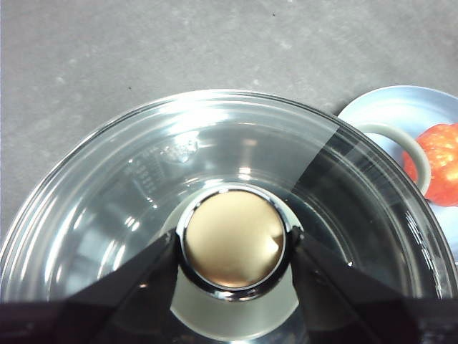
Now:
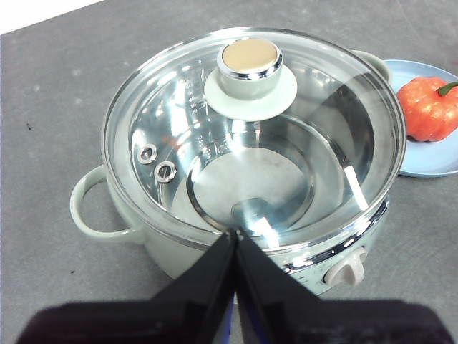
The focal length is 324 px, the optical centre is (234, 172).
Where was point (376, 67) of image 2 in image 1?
[405, 148]
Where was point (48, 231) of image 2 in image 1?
out of view
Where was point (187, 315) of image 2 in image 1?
on the gripper
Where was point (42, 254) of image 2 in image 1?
out of view
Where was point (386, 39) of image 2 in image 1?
[392, 45]
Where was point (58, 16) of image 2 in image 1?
out of view
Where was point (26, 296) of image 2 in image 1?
out of view
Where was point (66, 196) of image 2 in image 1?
out of view
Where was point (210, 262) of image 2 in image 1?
on the gripper
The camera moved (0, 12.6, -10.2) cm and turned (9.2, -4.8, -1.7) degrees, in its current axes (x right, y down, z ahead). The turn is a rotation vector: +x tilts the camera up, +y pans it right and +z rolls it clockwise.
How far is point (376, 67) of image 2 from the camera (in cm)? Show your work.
Match in image 1: (405, 148)
Lens distortion: small
Without the rotation = (405, 148) rotated by (-9.2, 4.8, 1.7) degrees = (442, 206)
Shift in y = 206 - 67 = 139 px
Pixels from centre = 206 - 172 = 34 px
Depth = (focal length * move down - pixels from centre * move ahead) / shift = (324 * 12.6 - 34 * (-10.2)) / 139 = (4082.4 - (-346.8)) / 139 = 4429.2 / 139 = 31.9 cm
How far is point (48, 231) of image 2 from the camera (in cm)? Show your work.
Match in image 1: out of view, so can't triangulate
Estimated depth ~ 37.7 cm
